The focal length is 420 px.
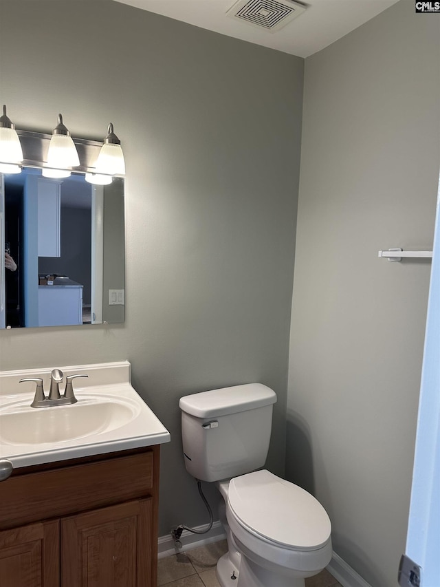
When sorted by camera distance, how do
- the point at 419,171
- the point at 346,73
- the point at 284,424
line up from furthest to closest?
the point at 284,424, the point at 346,73, the point at 419,171

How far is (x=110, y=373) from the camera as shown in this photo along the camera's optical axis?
1.82 metres

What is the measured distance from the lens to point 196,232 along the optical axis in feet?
6.56

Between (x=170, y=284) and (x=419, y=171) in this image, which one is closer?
(x=419, y=171)

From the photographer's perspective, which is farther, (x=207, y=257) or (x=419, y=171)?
(x=207, y=257)

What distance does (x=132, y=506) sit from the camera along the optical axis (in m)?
1.41

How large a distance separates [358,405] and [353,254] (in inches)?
26.2

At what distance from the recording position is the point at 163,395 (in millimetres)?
1996

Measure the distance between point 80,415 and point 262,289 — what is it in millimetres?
1063

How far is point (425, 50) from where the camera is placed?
5.07 ft

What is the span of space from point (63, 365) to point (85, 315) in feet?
0.74

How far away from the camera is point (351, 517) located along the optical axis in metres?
1.91

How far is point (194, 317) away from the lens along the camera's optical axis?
204 centimetres

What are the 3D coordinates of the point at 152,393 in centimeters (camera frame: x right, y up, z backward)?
(-31, -47, -197)

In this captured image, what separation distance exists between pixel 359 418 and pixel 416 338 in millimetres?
476

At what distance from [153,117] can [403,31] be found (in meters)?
1.04

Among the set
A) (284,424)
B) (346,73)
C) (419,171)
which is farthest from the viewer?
(284,424)

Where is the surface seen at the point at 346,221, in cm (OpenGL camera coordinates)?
(57, 33, -193)

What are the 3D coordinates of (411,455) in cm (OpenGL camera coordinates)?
(73, -62, -162)

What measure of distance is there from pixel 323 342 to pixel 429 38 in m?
1.30

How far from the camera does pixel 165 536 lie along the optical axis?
2.06 m

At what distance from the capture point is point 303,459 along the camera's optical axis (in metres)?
2.23

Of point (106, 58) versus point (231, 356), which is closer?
point (106, 58)
